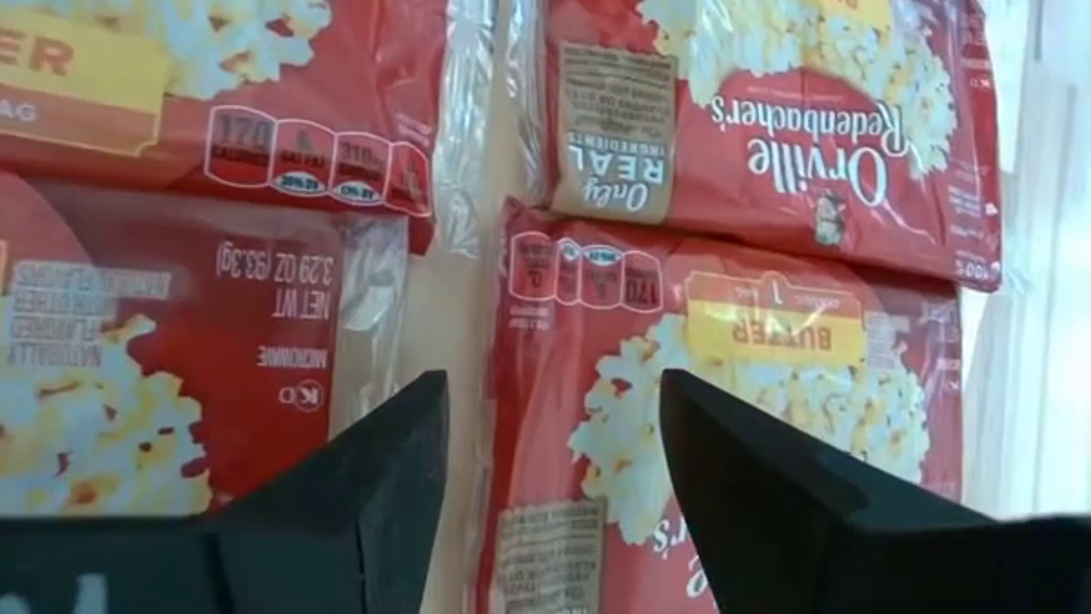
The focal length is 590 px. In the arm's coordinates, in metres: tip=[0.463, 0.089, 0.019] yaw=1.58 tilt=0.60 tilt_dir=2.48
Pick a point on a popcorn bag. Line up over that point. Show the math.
Popcorn bag: pixel (819, 338)
Spot straight below the gripper: (533, 385)
Error right in the image ~ 0.085 m
Error up in the image ~ 0.010 m
Image right, in the arm's axes = (cos(yaw), sin(yaw)) = (cos(1.58), sin(1.58)) = (-0.009, 1.000)
Image up, in the arm's axes = (-sin(yaw), cos(yaw)) = (-1.000, -0.009)
Move = error right * image right + error up * image up = 0.085 * (-0.009, 1.000) + 0.010 * (-1.000, -0.009) = (-0.011, 0.085) m
New position = tip + move = (0.463, 0.089) + (-0.011, 0.085) = (0.452, 0.174) m
Length of the move = sqrt((-0.011)**2 + 0.085**2) = 0.086 m
Lined up before the move (within 0.02 m)? 0.086 >= 0.02, so no
